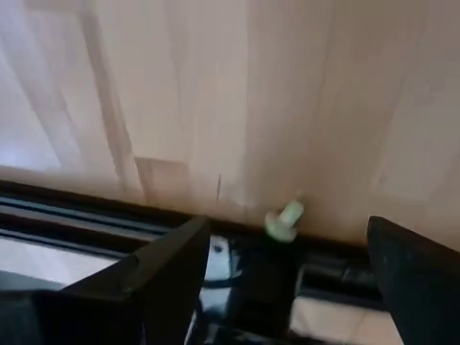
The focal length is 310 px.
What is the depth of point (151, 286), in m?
0.063
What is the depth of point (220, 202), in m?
0.278
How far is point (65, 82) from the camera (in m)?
0.227
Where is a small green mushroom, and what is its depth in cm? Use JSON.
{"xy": [284, 219], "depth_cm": 25.6}
